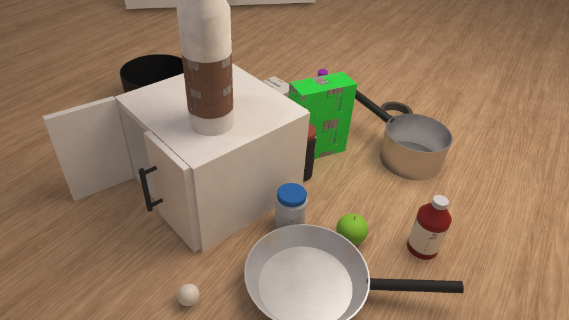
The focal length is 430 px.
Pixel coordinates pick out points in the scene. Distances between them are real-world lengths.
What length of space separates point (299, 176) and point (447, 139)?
419 millimetres

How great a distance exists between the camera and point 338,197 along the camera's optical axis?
1042 mm

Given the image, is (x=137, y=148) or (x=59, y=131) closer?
(x=59, y=131)

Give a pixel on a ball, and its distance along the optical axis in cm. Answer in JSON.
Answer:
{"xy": [188, 294], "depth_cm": 77.8}

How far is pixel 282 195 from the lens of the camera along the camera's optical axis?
0.893m

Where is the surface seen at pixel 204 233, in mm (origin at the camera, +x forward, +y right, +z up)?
(867, -163, -150)

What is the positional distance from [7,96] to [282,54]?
36.21 inches

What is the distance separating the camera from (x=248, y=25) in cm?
181.3

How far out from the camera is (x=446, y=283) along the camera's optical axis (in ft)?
2.573

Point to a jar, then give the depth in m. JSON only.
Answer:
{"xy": [290, 205], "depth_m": 0.883}

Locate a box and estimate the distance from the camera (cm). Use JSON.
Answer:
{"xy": [327, 108], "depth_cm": 105.8}

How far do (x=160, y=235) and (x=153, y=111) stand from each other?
0.267 m

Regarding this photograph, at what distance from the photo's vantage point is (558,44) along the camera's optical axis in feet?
5.989

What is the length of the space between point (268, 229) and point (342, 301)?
23.1 centimetres

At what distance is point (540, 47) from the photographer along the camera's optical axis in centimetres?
178.6

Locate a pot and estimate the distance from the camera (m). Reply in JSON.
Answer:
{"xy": [412, 138], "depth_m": 1.217}

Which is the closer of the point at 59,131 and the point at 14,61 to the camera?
the point at 59,131

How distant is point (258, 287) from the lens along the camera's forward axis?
834mm

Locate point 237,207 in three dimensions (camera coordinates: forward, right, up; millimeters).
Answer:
(902, -98, -101)

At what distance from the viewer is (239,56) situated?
62.73 inches

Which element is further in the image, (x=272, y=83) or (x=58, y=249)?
(x=272, y=83)
